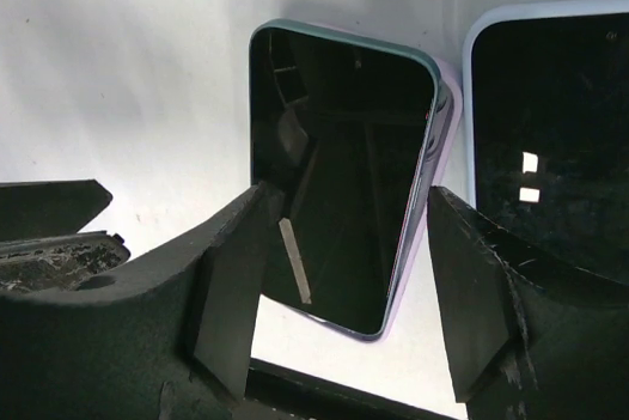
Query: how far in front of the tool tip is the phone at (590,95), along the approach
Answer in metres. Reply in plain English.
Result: In the gripper's forward direction, the gap from the tips to the phone at (590,95) measures 0.024 metres.
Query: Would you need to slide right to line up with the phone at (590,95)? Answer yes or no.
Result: Yes.
